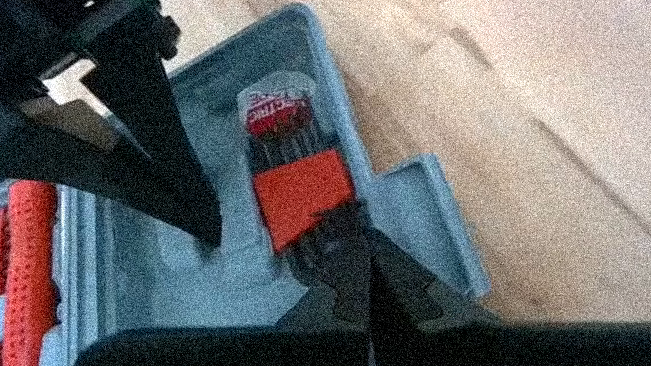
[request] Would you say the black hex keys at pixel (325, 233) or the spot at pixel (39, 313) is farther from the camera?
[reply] the spot at pixel (39, 313)
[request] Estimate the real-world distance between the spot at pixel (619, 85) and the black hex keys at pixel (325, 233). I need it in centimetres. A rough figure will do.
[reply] ~10 cm
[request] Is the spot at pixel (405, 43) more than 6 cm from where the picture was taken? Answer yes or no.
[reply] yes
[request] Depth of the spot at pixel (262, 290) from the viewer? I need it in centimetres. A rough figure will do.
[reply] ~14 cm
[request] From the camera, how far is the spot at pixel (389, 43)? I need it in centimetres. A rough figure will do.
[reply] ~15 cm
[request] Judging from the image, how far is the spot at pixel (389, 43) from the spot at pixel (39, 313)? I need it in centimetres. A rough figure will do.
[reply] ~19 cm
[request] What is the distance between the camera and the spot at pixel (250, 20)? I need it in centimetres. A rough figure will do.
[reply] ~18 cm
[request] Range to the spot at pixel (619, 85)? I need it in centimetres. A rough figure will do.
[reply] ~11 cm
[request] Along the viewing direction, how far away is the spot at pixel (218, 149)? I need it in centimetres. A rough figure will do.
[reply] ~16 cm
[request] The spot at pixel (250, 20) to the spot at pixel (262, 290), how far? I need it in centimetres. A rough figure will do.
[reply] ~13 cm
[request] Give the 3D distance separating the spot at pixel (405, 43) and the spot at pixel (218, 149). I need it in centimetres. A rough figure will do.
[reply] ~9 cm
